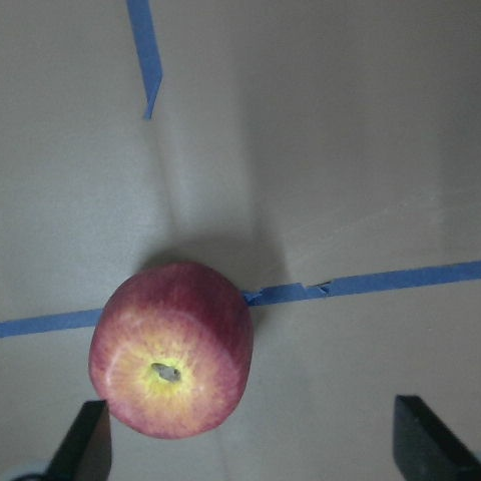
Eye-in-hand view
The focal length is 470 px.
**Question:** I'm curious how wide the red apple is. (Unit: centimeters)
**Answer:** It's about 6.8 cm across.

